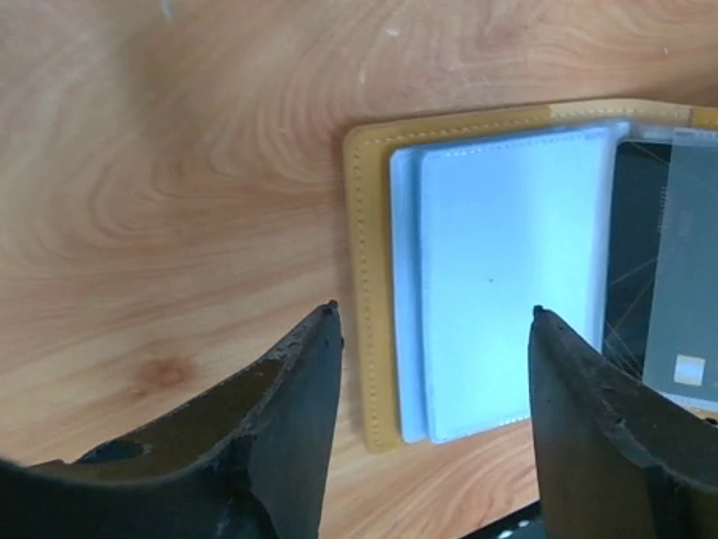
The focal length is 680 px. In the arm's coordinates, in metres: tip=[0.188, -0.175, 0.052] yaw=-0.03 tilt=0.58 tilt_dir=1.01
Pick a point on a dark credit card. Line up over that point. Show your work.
Dark credit card: pixel (715, 211)
Going straight down, the gripper lands at: (393, 256)
Gap right in the picture ≈ 0.090 m
Gap up in the picture ≈ 0.009 m
Picture right, in the arm's axes = (cos(yaw), sin(yaw)) = (cos(-0.03), sin(-0.03)) = (1.000, -0.030)
Picture up, in the arm's axes = (-sin(yaw), cos(yaw)) = (0.030, 1.000)
Move = gap right × picture right + gap up × picture up = 0.090 × (1.000, -0.030) + 0.009 × (0.030, 1.000) = (0.090, 0.006) m
Goal = tip + move = (0.188, -0.175) + (0.090, 0.006) = (0.278, -0.169) m
Distance to move = √(0.090² + 0.006²) = 0.090 m
Lined up already (within 0.02 m)? 0.090 ≥ 0.02, so no
